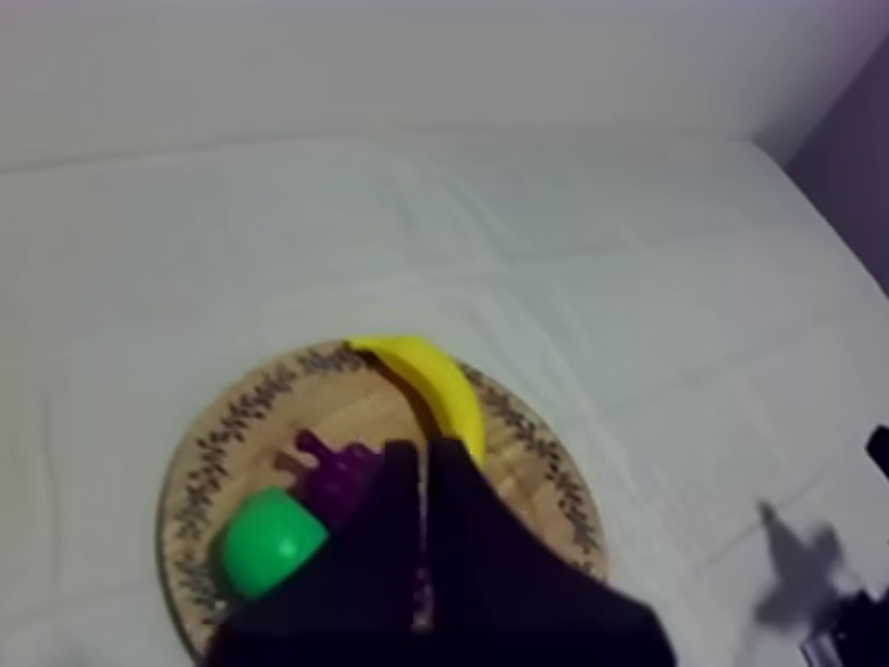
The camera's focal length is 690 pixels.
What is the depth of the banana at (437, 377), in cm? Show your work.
Real span ≈ 3.7 cm
Opposite edges: (421, 396), (453, 361)
Span in pixels = √((453 − 421)² + (396 − 361)²) = 47 px
Distance = focal length × real span ÷ span in pixels = 690 × 3.7 ÷ 47 = 54.3 cm
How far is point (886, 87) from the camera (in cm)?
131.5
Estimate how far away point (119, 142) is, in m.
0.623
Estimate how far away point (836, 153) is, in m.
1.486
